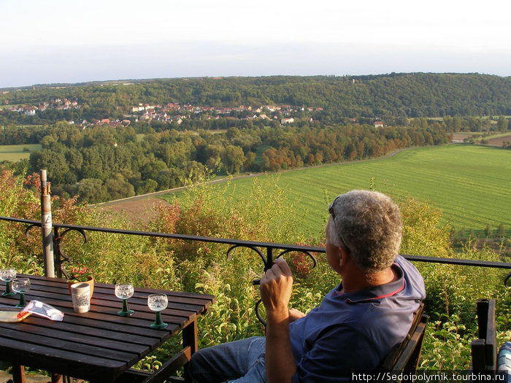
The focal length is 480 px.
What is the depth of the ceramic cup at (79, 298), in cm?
210.7
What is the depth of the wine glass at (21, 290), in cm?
224.2
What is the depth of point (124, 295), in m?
2.16
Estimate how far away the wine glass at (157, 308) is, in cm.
206.1
